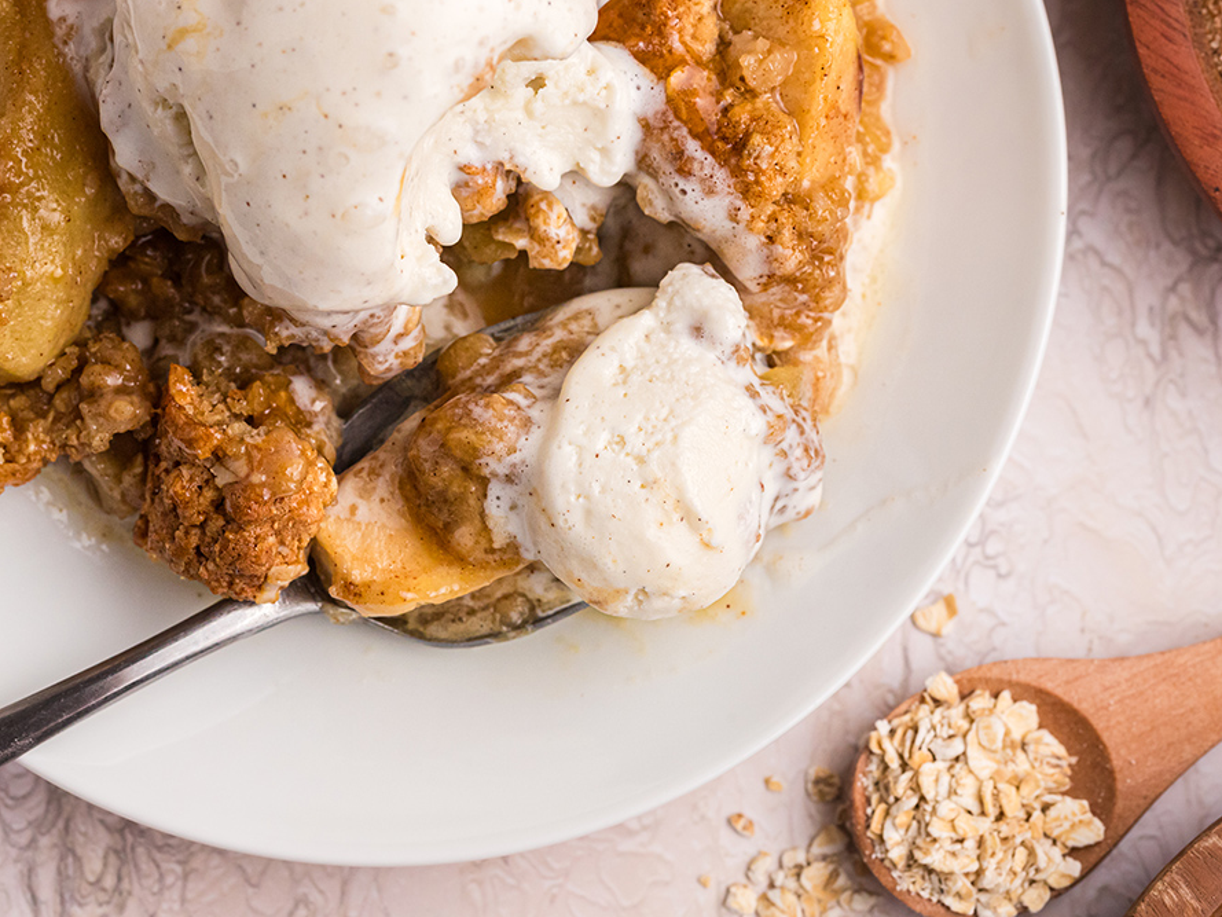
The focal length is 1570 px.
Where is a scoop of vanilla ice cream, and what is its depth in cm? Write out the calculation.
Position in the image: (664, 455)
Edges: (615, 613), (718, 278)
Size in the image = sqrt((718 - 615)^2 + (613 - 278)^2) = 350 px
Physical size: about 4.9 cm
Depth = focal length * physical size / size in the image = 1570 * 4.9 / 350 = 22.0 cm
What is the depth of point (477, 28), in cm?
19.3
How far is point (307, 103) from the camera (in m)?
0.192
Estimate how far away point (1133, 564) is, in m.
0.278
